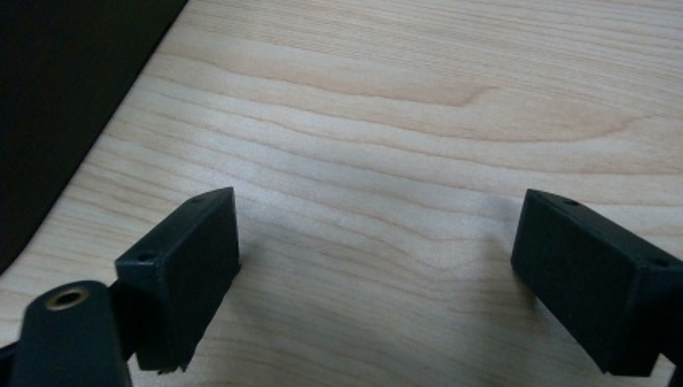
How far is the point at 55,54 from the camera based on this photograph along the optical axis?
0.329 ft

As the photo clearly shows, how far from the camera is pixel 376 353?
0.089m

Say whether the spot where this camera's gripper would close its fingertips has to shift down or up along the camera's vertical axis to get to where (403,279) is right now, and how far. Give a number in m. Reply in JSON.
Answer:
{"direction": "down", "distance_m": 0.018}

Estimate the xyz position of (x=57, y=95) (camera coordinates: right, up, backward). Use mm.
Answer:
(-84, 29, -103)

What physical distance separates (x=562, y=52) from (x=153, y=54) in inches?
6.50

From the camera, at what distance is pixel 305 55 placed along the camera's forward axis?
0.140m

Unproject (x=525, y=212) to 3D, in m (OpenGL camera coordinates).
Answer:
(0.044, -0.005, -0.084)

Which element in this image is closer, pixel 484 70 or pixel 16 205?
pixel 16 205

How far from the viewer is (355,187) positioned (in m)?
0.112

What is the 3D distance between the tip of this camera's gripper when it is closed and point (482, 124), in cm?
5.2

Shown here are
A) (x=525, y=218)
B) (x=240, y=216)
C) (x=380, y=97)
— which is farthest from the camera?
(x=380, y=97)

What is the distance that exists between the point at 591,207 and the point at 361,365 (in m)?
0.085

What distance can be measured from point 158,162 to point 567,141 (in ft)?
0.457

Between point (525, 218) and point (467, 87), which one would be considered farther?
point (467, 87)

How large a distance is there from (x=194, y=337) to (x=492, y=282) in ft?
0.252

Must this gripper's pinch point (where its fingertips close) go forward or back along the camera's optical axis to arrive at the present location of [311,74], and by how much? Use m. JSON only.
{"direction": "forward", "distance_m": 0.023}

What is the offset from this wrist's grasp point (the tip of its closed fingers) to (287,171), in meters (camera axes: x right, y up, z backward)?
(-0.026, 0.014, -0.002)

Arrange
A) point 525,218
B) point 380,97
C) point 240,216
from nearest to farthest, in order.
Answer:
point 525,218 < point 240,216 < point 380,97

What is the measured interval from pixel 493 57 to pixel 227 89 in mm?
105

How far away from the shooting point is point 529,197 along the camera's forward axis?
0.082 m

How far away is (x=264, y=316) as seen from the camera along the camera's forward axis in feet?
0.307

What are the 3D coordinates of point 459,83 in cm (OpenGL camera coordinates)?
(4.5, 4.2, -13.2)

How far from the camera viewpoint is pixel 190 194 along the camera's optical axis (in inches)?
4.39

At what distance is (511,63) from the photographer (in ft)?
0.449

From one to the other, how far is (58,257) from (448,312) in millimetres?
113

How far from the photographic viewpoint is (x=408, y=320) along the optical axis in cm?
9.3

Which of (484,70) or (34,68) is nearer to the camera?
(34,68)
